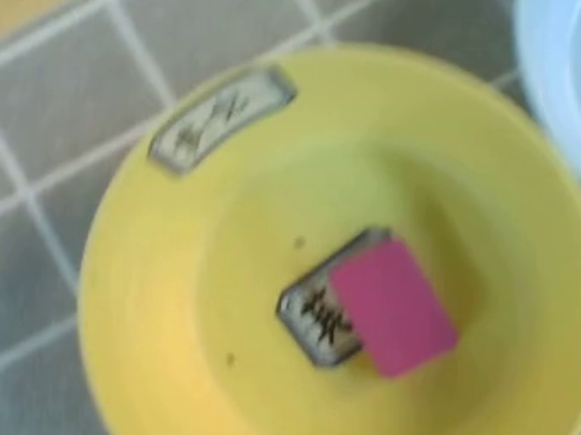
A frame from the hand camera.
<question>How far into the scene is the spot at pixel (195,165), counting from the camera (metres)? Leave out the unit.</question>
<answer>0.265</answer>
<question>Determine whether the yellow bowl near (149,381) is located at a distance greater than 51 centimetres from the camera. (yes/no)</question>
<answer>No.</answer>
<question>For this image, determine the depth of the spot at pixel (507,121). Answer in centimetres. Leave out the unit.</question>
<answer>23.4</answer>
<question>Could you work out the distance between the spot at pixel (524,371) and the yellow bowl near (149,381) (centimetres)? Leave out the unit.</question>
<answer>9.2</answer>
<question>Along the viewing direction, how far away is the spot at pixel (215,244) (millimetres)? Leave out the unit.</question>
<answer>283</answer>
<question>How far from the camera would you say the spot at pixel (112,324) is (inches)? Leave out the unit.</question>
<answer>9.7</answer>
